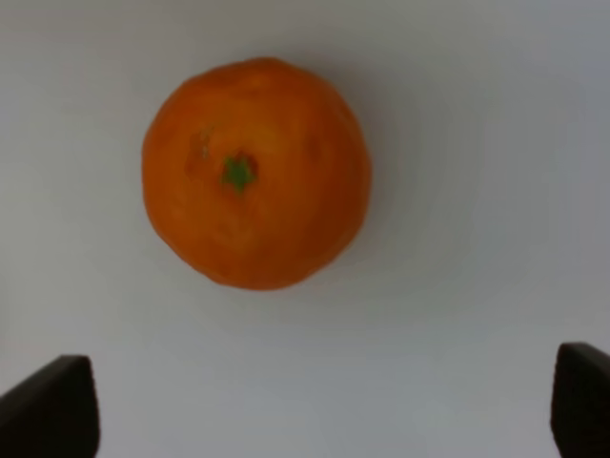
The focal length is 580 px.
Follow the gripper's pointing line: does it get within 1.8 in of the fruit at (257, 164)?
Yep.
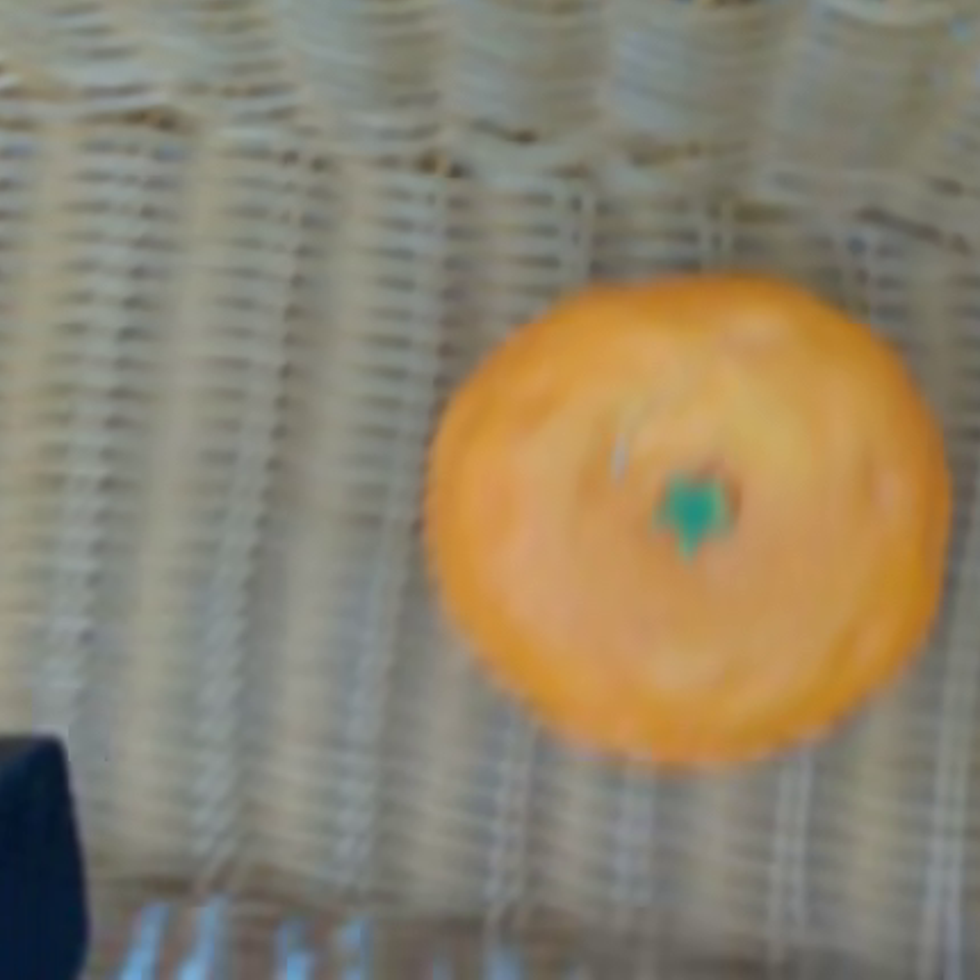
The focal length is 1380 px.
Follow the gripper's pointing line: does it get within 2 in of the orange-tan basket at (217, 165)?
Nope.
